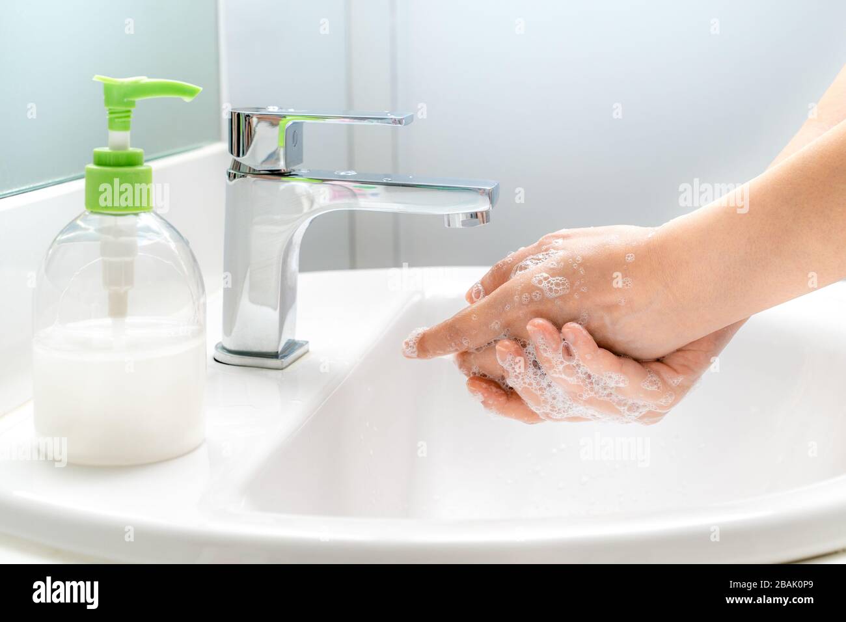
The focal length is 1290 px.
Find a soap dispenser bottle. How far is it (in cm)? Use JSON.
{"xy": [121, 312], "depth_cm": 57.2}
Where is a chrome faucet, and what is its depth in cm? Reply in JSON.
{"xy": [287, 218], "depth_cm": 68.4}
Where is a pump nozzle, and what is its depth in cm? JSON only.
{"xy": [134, 92], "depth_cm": 54.6}
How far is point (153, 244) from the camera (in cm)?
57.4
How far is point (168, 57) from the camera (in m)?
0.838
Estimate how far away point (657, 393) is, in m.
0.684
